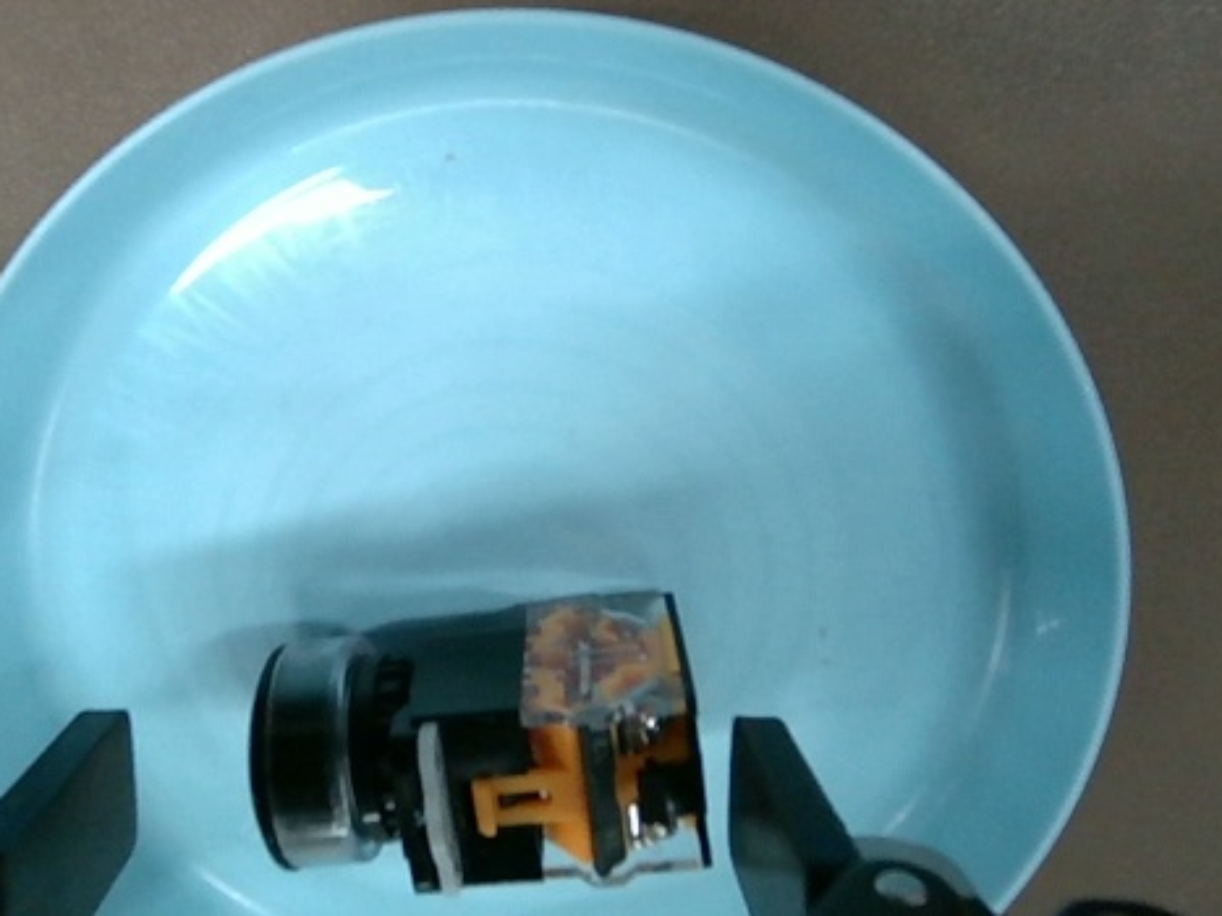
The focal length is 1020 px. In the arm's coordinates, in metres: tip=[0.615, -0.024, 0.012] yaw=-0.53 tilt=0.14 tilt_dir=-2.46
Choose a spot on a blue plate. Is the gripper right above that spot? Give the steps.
Blue plate: at (514, 273)
Where the gripper would land: (431, 771)
Offset right in the picture ~ 0.015 m
Offset up in the picture ~ 0.079 m
Picture right, in the arm's axes = (cos(yaw), sin(yaw)) = (cos(-0.53), sin(-0.53)) = (0.863, -0.506)
Picture up, in the arm's axes = (-sin(yaw), cos(yaw)) = (0.506, 0.863)
Move = offset right * picture right + offset up * picture up = 0.015 * (0.863, -0.506) + 0.079 * (0.506, 0.863) = (0.053, 0.061) m
New position = tip + move = (0.615, -0.024) + (0.053, 0.061) = (0.668, 0.037) m
Length of the move = sqrt(0.053**2 + 0.061**2) = 0.081 m
Lined up (within 0.02 m)? 0.081 >= 0.02, so no
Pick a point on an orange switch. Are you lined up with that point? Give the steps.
Orange switch: at (488, 768)
Where the gripper would land: (431, 771)
Offset right in the picture ~ 0.011 m
Offset up in the picture ~ 0.013 m
Picture right, in the arm's axes = (cos(yaw), sin(yaw)) = (cos(-0.53), sin(-0.53)) = (0.863, -0.506)
Picture up, in the arm's axes = (-sin(yaw), cos(yaw)) = (0.506, 0.863)
Move = offset right * picture right + offset up * picture up = 0.011 * (0.863, -0.506) + 0.013 * (0.506, 0.863) = (0.016, 0.006) m
New position = tip + move = (0.615, -0.024) + (0.016, 0.006) = (0.631, -0.018) m
Length of the move = sqrt(0.016**2 + 0.006**2) = 0.017 m
Lined up (within 0.02 m)? 0.017 < 0.02, so yes
